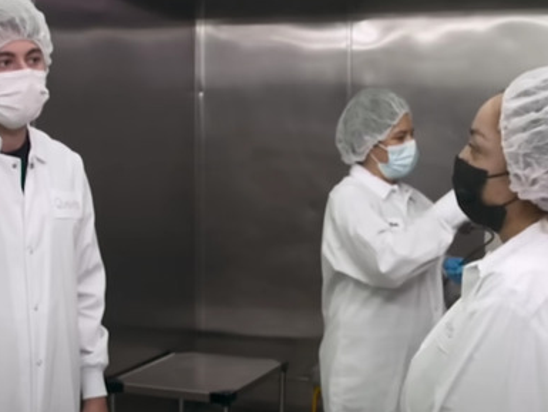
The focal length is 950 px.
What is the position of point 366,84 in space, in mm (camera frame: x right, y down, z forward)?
(281, -371, 2943)

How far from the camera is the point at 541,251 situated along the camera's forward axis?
1199 mm

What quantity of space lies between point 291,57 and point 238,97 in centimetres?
21

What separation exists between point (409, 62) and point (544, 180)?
174 centimetres

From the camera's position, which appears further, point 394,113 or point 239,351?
point 239,351

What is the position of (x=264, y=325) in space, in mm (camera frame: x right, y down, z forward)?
(-33, 383, 3053)

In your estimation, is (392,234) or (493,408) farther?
(392,234)

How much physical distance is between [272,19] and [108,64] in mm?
678

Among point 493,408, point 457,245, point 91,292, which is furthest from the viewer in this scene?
point 457,245

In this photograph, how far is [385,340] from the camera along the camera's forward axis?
226cm

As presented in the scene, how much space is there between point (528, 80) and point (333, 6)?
1793 mm

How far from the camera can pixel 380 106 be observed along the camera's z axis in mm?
2289

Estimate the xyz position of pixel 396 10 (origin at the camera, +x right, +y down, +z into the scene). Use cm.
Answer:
(37, -59, 291)

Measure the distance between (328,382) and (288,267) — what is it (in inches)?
29.6

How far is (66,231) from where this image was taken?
164 centimetres

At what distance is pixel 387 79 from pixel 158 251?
0.87m

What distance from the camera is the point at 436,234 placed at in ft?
7.08

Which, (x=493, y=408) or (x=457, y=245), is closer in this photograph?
(x=493, y=408)

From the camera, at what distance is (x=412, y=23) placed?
290 cm

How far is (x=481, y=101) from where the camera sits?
2.87 metres

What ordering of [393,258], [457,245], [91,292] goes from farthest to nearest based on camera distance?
[457,245], [393,258], [91,292]

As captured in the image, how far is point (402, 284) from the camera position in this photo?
2.25m

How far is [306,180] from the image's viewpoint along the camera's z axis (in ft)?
9.77
